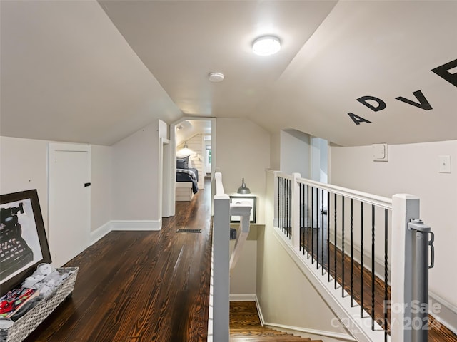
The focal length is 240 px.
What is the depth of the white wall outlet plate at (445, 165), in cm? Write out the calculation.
Edge pixels: (445, 155), (445, 173)
True span ≈ 13.7 cm
Apparent span = 173 - 155 = 18 px
Distance = focal length × true span / apparent span = 240 × 13.7 / 18 = 182.7 cm
